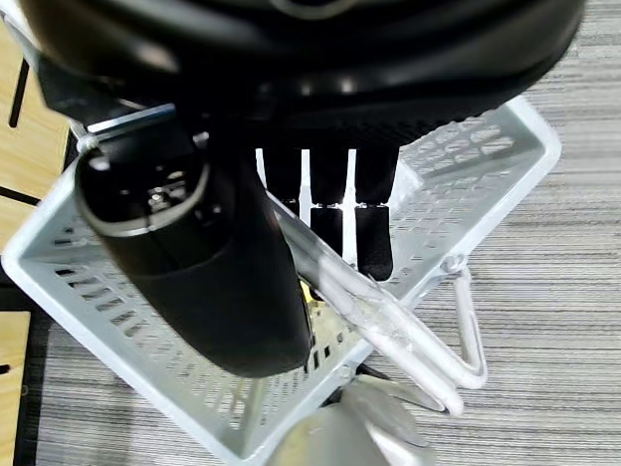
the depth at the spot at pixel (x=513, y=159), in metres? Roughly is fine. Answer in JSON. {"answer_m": 0.27}
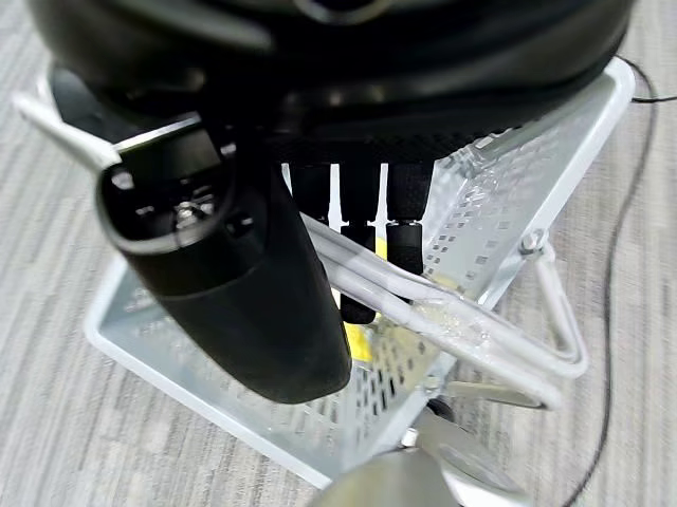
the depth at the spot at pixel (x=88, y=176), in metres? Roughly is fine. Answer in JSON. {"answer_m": 0.86}
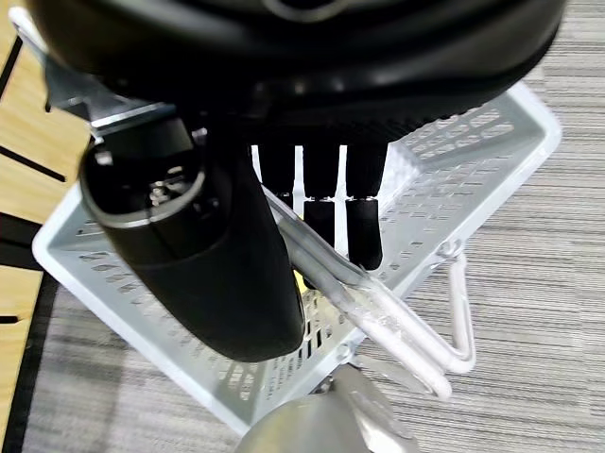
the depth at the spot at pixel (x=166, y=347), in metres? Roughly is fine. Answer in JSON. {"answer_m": 0.28}
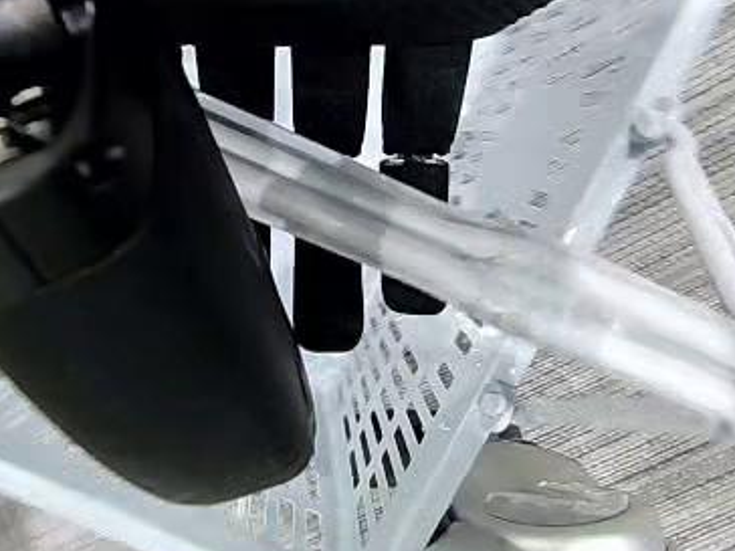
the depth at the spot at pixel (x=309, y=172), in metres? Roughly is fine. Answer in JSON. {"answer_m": 0.10}
